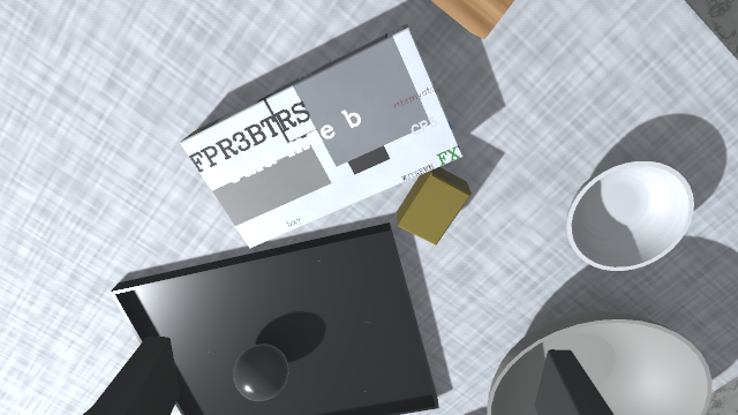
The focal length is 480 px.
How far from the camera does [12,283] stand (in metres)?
0.379

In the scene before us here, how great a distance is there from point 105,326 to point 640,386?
0.442 meters

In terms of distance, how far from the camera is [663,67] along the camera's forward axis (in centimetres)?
29.6

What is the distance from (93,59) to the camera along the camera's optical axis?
30.4 centimetres

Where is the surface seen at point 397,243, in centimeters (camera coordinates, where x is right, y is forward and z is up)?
(2.1, 35.4, -2.7)

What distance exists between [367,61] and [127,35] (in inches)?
6.04

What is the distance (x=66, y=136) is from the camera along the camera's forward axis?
32.6cm

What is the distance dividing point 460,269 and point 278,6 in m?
0.221

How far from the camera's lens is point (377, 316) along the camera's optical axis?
379 millimetres

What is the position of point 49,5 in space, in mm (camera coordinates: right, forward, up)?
(-195, 291, 123)

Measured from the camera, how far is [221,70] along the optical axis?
0.999 feet

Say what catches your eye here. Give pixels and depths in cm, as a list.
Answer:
- box [325,140]: 29.2 cm
- block [432,204]: 31.2 cm
- ball [261,372]: 35.8 cm
- bowl [630,214]: 33.4 cm
- tray [299,312]: 37.9 cm

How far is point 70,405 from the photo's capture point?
43.4 centimetres

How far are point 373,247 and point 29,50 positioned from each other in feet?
0.848

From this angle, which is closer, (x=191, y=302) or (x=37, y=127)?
(x=37, y=127)

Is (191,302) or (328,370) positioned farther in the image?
(328,370)

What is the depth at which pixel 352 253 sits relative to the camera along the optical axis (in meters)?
0.355

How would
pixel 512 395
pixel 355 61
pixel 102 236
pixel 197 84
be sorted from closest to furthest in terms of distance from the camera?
pixel 355 61
pixel 197 84
pixel 102 236
pixel 512 395
